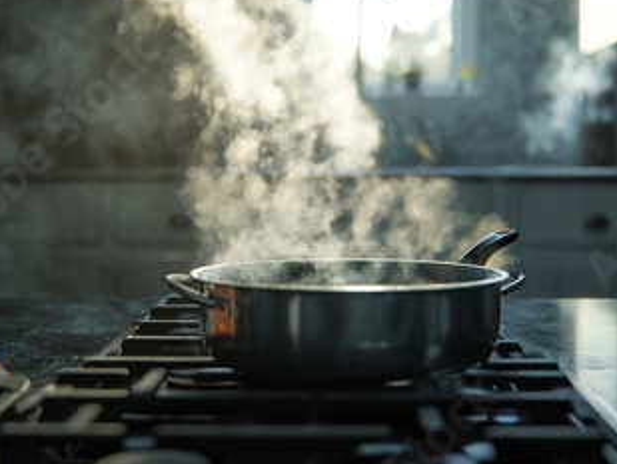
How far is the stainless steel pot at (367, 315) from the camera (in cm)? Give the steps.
Edges: (201, 320), (524, 282)
True span ≈ 22.8 cm
Span in the image = √((524 - 201)² + (320 - 282)²) = 325 px
Focal length ≈ 910 px
Depth = focal length × true span / span in the image = 910 × 22.8 / 325 = 63.8 cm
